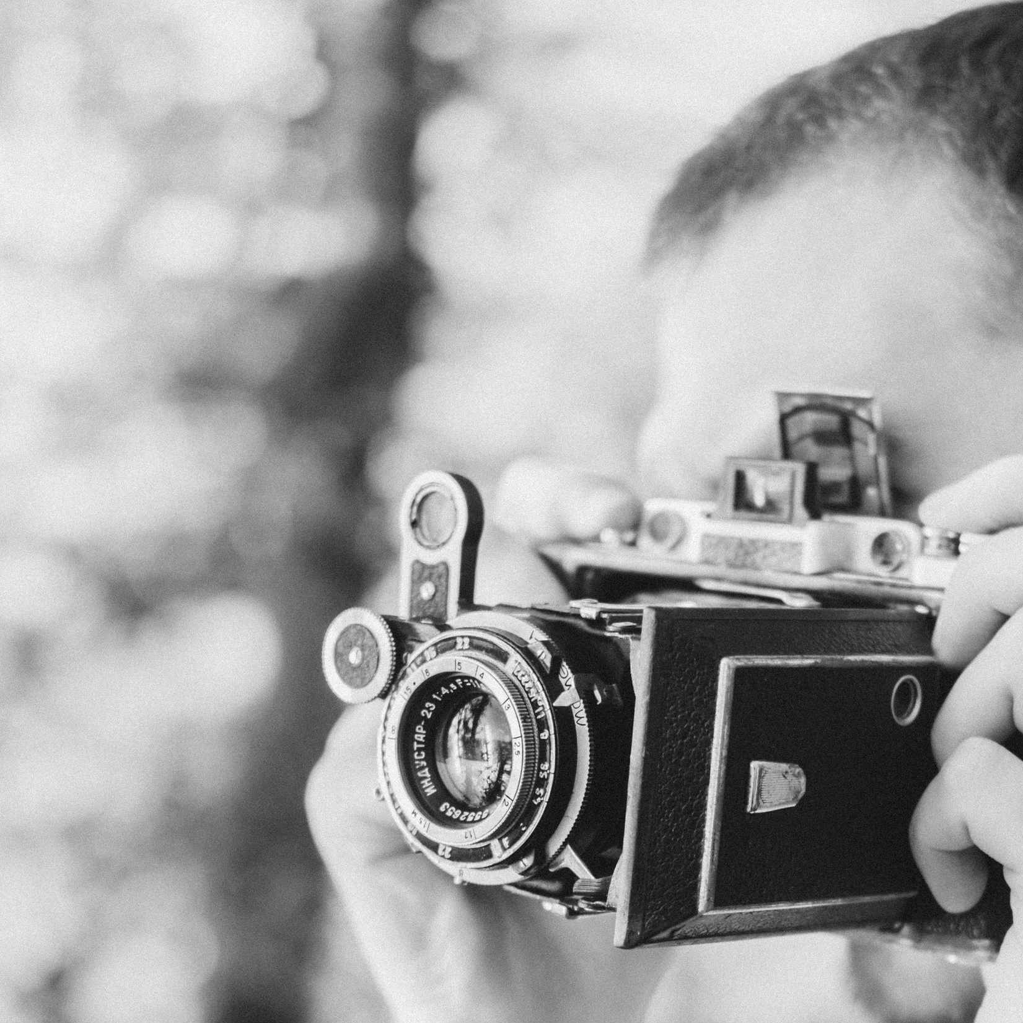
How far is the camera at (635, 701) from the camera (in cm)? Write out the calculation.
Edge pixels: (324, 680), (954, 680)
Real size ≈ 14.1 cm
Size in pixels = 954 - 324 = 630 px
Focal length ≈ 3500 px
Depth = focal length · real size / size in pixels = 3500 · 14.1 / 630 = 78.3 cm
